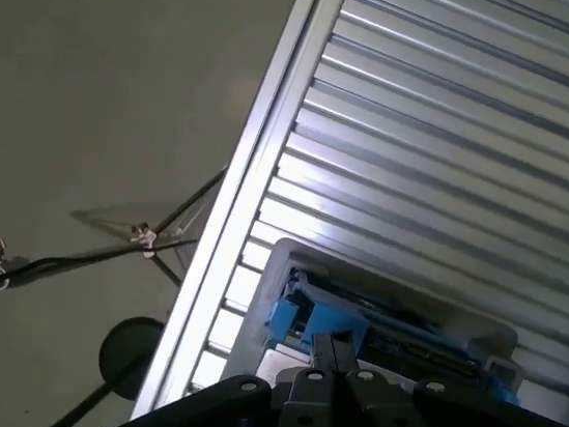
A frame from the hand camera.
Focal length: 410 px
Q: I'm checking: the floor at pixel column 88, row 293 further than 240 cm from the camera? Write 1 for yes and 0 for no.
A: 0
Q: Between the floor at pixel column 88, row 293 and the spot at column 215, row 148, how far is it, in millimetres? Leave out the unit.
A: 536
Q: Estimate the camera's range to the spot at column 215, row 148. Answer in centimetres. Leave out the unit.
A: 114.4
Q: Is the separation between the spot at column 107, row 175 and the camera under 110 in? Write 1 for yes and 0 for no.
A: 1
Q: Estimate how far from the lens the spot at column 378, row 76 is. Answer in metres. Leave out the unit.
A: 0.340
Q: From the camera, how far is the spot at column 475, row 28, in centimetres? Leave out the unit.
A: 33.6
